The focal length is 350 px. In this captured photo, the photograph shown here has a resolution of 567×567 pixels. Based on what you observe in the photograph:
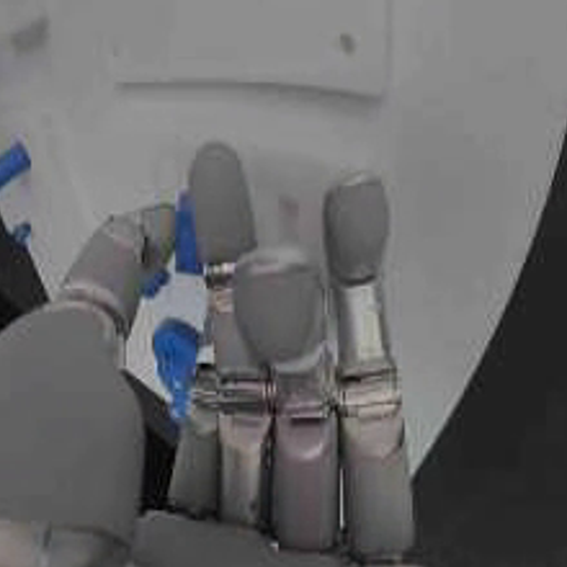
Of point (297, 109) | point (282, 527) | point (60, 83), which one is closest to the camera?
point (282, 527)

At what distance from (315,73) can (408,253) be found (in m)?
0.053

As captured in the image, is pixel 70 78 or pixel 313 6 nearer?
pixel 313 6

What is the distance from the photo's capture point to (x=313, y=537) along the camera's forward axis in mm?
78

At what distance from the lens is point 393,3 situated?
8.0 centimetres

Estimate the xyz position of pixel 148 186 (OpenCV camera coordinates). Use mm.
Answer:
(-60, -37, 151)

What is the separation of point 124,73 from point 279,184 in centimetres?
6.9

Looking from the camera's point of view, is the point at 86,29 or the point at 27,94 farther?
the point at 27,94

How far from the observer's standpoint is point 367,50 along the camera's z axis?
0.086 metres

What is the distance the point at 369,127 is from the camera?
3.96 inches

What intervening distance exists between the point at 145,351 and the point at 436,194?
0.223 metres

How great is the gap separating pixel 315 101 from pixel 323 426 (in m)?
0.072

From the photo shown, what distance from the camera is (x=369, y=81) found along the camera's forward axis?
0.090 meters

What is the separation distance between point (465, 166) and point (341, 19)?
4.5 cm

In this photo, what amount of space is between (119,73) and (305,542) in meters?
0.142

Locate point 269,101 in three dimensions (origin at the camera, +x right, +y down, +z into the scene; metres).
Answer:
(-0.002, -0.046, 0.108)

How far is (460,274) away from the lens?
11.0cm

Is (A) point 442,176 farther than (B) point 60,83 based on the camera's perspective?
No

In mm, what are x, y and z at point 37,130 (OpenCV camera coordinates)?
(-139, -78, 165)

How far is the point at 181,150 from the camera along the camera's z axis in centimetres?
13.2

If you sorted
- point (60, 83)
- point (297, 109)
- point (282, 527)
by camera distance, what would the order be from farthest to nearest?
point (60, 83)
point (297, 109)
point (282, 527)

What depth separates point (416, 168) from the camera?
10.1cm

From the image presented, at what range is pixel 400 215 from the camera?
111 millimetres
